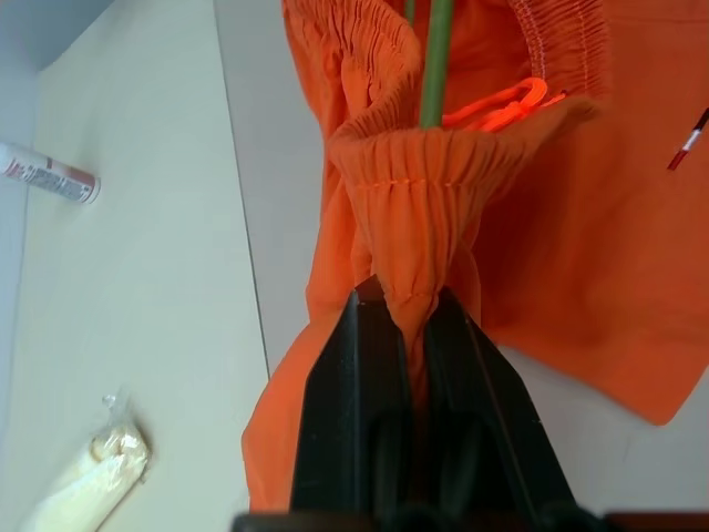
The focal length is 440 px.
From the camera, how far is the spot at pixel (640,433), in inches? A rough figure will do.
Roughly 8 inches.
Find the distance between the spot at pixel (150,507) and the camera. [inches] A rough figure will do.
The camera is 13 inches from the spot at pixel (150,507).
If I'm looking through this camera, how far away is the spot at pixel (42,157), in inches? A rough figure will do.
I'd say 18 inches.
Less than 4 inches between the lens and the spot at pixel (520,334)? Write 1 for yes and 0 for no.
0
